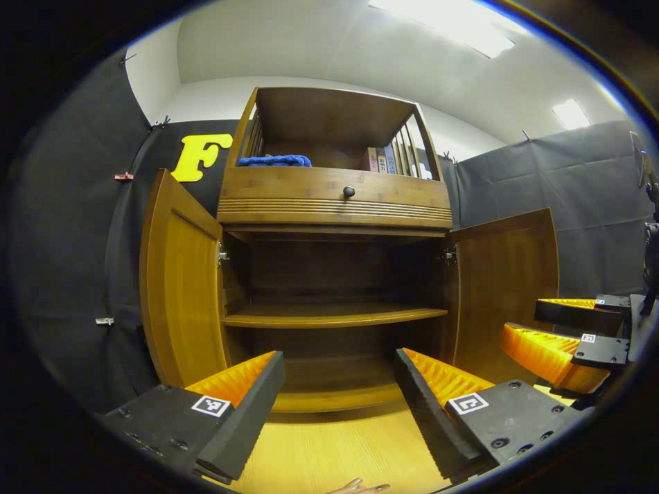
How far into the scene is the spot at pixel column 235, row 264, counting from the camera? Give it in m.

In this image, the depth of the spot at pixel column 235, row 264 is roughly 0.593 m.

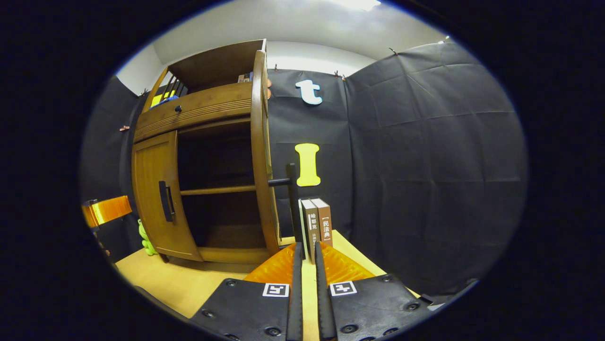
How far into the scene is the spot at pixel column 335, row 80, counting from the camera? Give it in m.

In this image, the depth of the spot at pixel column 335, row 80 is roughly 1.150 m.

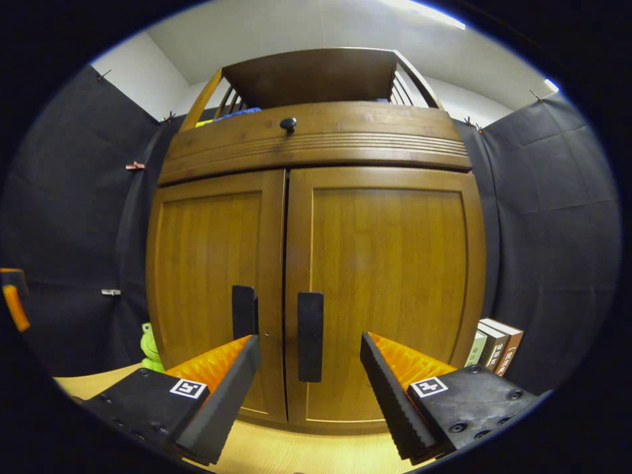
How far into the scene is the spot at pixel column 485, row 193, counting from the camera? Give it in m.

In this image, the depth of the spot at pixel column 485, row 193 is roughly 0.830 m.

